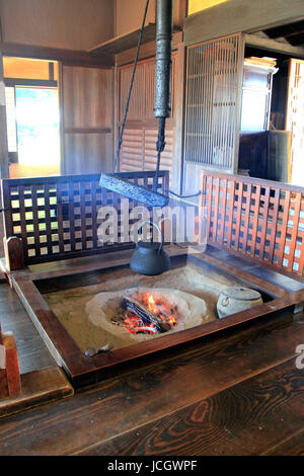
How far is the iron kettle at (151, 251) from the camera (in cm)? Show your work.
Opposite edges: (161, 228), (161, 274)
Actual span ≈ 27.9 cm
Span in pixels = 274 − 228 = 46 px
Focal length ≈ 390 px
Distance from the camera = focal length × actual span ÷ span in pixels = 390 × 27.9 ÷ 46 = 236.5 cm
